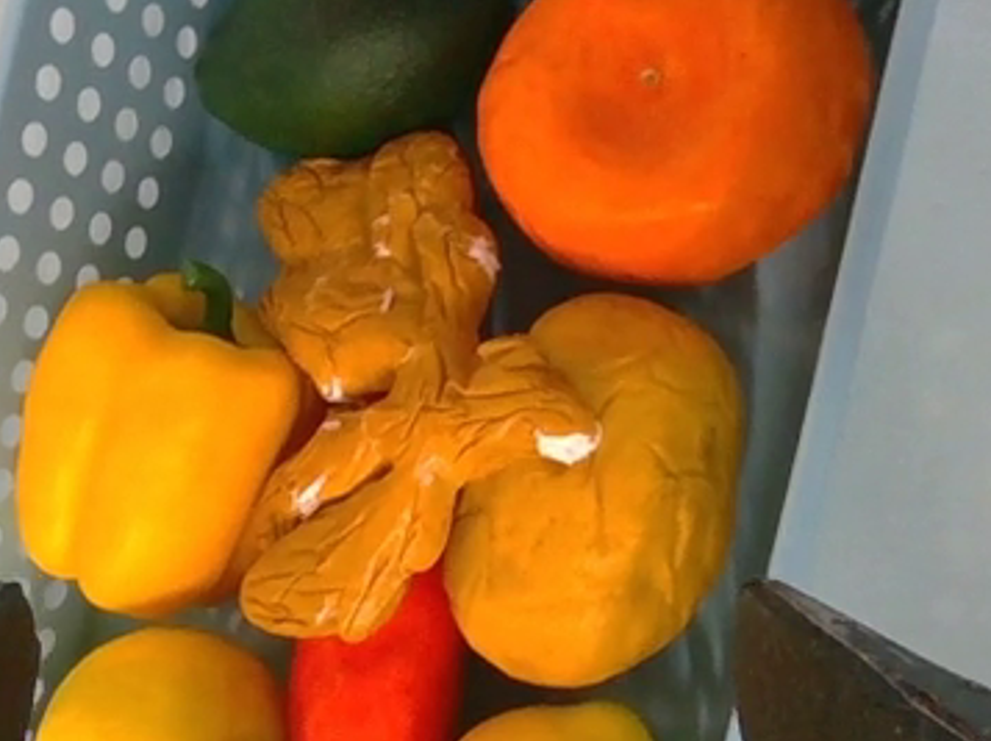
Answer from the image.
Would a finger opening of 0.03 m be too small for the yellow pepper at (165, 395)? (yes/no)
=> yes
For the yellow pepper at (165, 395) to reach the light blue basket at (117, 179), which vertical direction in the image does it need to move?
=> up
State which way the light blue basket at (117, 179) must move sideways for it to be horizontally centred in the photo.
=> right
Should the yellow pepper at (165, 395) go left or right if it is to be horizontally centred in this photo?
=> right
